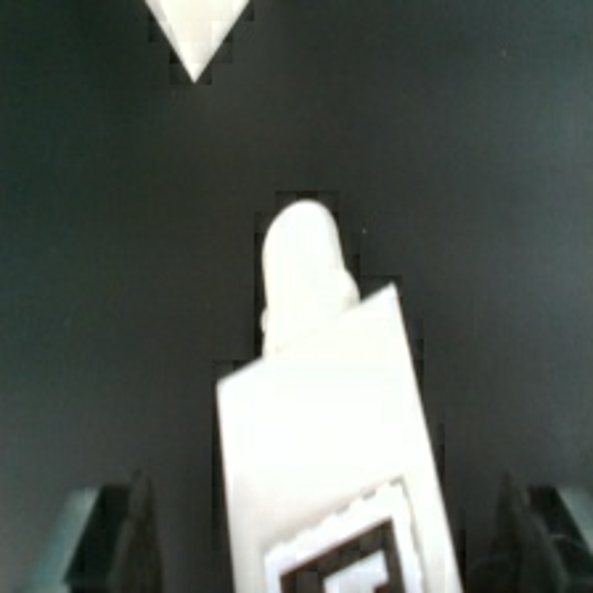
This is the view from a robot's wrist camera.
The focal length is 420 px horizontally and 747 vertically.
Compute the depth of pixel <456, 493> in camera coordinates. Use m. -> 0.100 m, roughly.
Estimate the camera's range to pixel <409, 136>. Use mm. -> I'd estimate 124 mm.
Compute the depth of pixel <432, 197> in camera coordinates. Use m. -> Approximately 0.118 m.
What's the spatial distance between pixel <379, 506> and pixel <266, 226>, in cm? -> Somewhere around 6.9 cm.
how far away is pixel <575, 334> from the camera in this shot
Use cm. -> It's roughly 10.2 cm from the lens.
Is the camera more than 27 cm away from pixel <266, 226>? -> no
